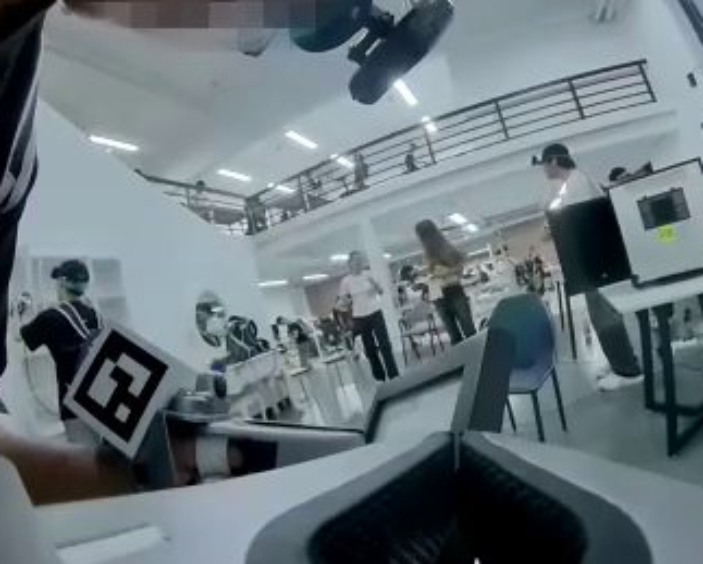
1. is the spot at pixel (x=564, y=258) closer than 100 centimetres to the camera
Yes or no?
No.
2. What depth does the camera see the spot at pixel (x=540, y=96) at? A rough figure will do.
Close to 421 centimetres.
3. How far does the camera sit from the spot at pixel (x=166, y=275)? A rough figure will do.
Somewhere near 331 centimetres.
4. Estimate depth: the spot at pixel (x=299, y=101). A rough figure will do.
Depth: 657 centimetres.
